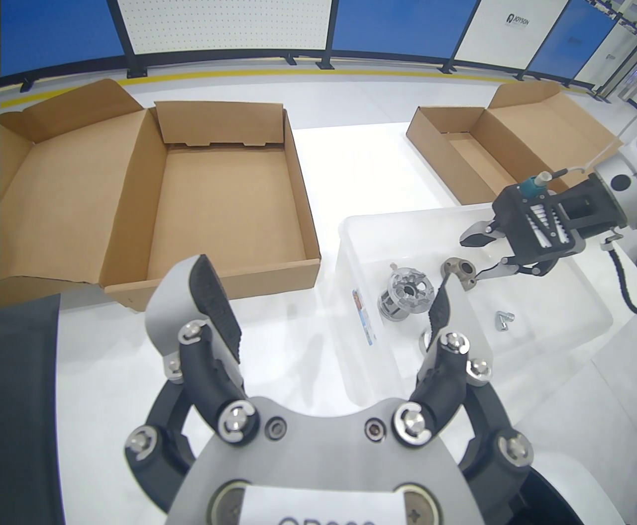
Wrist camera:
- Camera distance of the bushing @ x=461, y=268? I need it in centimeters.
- 34.4 centimeters
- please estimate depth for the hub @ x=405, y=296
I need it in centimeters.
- 27.3 centimeters
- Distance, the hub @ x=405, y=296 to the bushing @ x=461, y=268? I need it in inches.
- 5.3 inches
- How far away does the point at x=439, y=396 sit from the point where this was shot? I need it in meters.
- 0.068 meters
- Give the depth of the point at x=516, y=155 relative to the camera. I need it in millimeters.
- 481 millimeters
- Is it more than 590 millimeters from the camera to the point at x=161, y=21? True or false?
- true
